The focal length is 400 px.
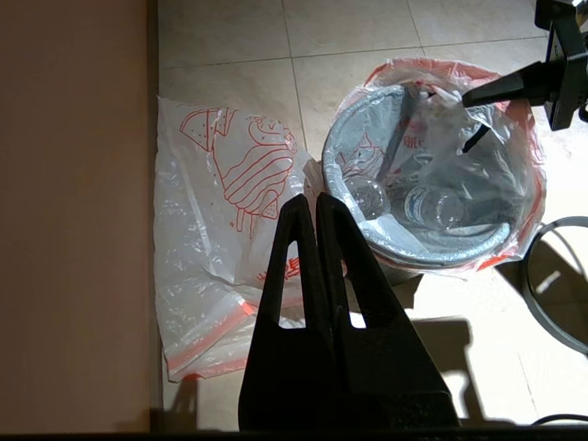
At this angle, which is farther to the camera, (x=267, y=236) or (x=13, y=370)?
(x=267, y=236)

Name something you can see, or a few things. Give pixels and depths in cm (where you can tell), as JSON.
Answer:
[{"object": "full trash bag", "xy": [497, 154]}, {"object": "new bag", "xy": [228, 203], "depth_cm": 64.3}, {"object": "bin", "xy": [399, 274]}]

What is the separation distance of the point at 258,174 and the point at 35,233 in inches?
14.51

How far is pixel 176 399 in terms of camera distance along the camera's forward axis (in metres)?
0.626

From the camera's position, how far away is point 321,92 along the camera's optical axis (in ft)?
2.947

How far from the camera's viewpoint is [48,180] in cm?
31.0

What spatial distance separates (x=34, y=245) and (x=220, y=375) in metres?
0.454

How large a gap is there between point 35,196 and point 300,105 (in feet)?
2.205

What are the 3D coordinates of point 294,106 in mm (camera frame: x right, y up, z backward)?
(1, 251, -880)

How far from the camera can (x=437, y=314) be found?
72.7cm

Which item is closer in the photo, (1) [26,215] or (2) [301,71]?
(1) [26,215]

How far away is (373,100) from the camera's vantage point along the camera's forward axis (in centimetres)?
51.8

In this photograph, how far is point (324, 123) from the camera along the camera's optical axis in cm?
87.2

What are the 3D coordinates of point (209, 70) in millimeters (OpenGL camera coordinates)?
(-193, 340, -900)

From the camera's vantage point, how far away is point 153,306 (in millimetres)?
578

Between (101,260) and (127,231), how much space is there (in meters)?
0.103

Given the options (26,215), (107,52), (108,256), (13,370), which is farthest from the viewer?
(107,52)

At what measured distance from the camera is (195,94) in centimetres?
87.2
